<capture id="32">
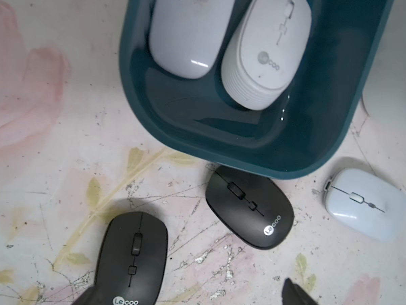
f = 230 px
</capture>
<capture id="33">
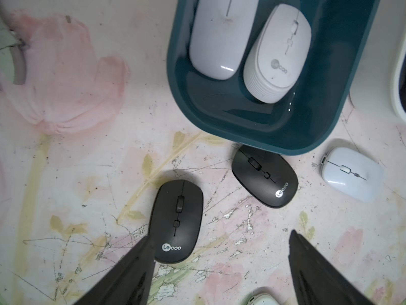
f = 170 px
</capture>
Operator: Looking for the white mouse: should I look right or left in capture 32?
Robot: right
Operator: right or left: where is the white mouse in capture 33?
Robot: right
